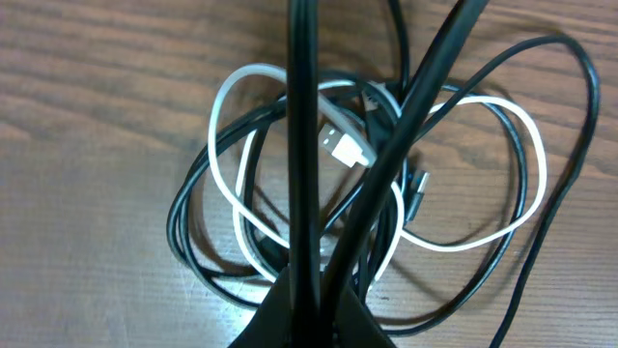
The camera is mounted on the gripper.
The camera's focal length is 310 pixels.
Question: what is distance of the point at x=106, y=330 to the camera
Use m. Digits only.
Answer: 0.189

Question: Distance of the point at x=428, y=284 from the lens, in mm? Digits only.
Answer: 201

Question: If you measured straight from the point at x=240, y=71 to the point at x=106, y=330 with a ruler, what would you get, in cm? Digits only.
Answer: 17.5

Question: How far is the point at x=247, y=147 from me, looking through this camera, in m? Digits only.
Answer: 0.174

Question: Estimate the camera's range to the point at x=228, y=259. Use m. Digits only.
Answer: 0.188

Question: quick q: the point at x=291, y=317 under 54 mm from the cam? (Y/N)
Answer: N

